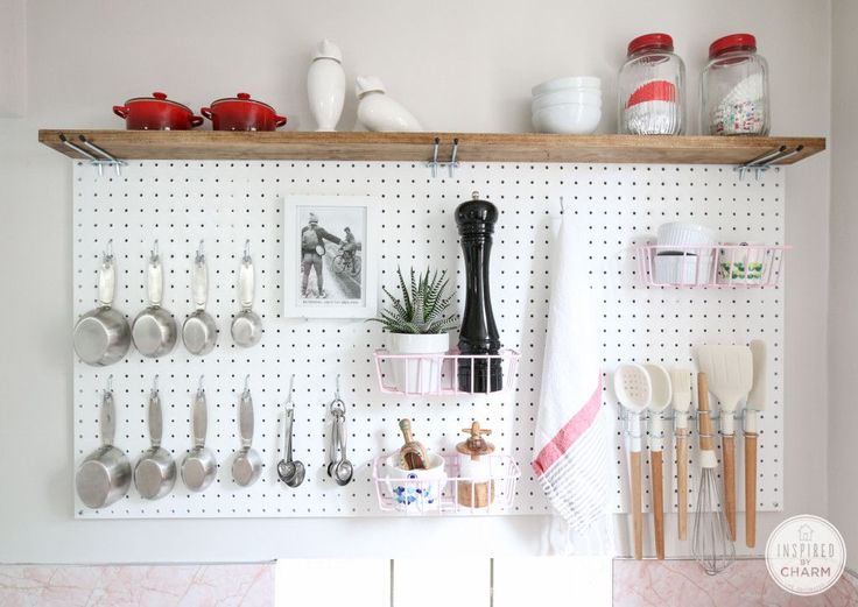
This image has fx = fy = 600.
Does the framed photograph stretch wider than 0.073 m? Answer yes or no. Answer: yes
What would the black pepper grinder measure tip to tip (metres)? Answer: My estimate is 0.322 m.
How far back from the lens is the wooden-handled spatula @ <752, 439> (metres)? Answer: It's 1.013 m away.
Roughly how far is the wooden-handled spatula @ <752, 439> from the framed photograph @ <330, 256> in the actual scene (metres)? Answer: They're about 0.785 m apart.
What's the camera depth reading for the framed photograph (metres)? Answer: Around 1.027 m.
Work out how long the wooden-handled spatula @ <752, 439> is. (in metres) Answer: 0.351 m, roughly.
